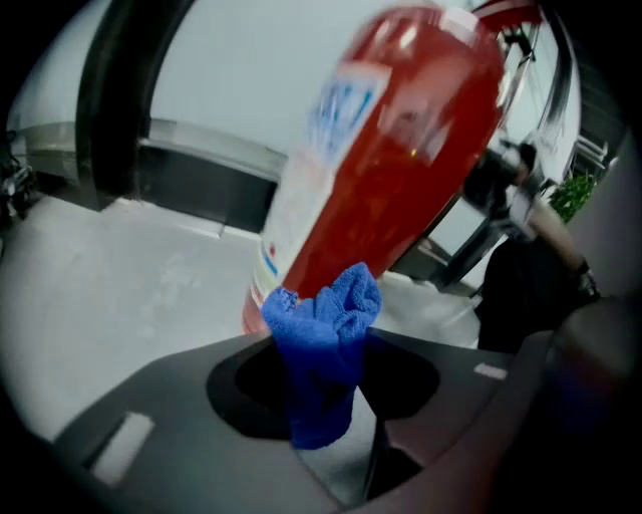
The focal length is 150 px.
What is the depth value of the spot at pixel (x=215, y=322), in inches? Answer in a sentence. The distance from the camera to the spot at pixel (x=215, y=322) is 8.5 inches.
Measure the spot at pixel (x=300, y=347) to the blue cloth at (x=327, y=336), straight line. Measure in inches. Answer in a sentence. The segment joining the spot at pixel (x=300, y=347) and the blue cloth at (x=327, y=336) has a length of 0.6 inches.
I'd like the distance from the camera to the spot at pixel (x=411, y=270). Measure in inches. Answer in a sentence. The camera sees the spot at pixel (x=411, y=270) at a depth of 29.7 inches.
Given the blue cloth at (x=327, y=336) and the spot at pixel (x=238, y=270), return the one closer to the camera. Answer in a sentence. The nearer to the camera, of the blue cloth at (x=327, y=336) and the spot at pixel (x=238, y=270), is the blue cloth at (x=327, y=336).
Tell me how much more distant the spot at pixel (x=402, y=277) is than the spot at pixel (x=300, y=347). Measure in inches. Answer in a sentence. Subtracting the depth of the spot at pixel (x=300, y=347) from that of the spot at pixel (x=402, y=277) gives 27.3 inches.
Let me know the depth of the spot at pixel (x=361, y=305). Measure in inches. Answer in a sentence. Along the camera's viewing axis, the spot at pixel (x=361, y=305) is 3.5 inches out.
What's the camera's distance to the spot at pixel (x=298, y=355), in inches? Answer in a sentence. The spot at pixel (x=298, y=355) sits 2.9 inches from the camera.
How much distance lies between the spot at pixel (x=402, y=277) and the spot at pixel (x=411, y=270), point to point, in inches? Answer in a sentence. The distance of the spot at pixel (x=402, y=277) from the spot at pixel (x=411, y=270) is about 2.5 inches.
